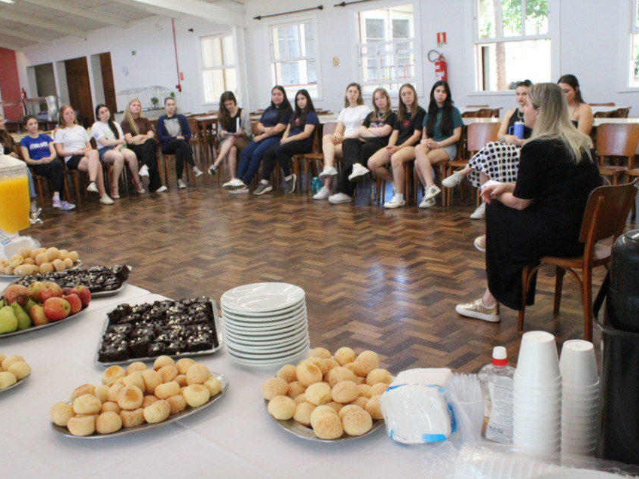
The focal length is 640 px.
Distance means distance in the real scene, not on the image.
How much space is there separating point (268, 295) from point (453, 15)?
8.90 meters

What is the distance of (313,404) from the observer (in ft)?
3.87

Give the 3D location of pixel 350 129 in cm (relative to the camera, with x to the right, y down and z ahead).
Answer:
(32, -114, 660)

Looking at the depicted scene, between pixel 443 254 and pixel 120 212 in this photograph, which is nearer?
pixel 443 254

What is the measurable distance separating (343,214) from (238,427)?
455 centimetres

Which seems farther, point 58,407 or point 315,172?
point 315,172

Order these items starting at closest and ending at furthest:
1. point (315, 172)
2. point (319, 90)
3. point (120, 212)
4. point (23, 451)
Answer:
point (23, 451) → point (120, 212) → point (315, 172) → point (319, 90)

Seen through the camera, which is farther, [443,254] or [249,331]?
[443,254]

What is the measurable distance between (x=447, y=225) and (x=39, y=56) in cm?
1658

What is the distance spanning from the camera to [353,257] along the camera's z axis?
168 inches

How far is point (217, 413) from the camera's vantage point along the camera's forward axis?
1249 mm

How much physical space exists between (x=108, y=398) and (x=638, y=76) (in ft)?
27.3

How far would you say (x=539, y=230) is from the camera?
2735 millimetres

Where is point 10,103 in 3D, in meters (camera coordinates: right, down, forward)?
(-7.85, -3.45, 16.03)

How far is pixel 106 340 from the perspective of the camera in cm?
154

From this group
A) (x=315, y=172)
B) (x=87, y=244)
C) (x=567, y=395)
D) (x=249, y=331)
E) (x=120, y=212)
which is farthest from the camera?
(x=315, y=172)

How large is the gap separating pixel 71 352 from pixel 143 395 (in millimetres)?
424

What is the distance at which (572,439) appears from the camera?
0.97 m

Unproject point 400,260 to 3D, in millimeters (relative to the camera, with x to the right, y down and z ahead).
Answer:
(528, 135, 4167)

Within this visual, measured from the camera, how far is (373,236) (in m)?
4.84

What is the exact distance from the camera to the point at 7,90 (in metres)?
18.6

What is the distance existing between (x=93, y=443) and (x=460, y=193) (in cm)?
566

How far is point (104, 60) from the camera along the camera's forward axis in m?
15.9
